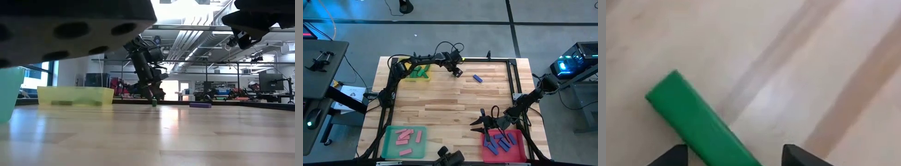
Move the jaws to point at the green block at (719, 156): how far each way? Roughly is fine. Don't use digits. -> Left: seven millimetres, up: one millimetre.
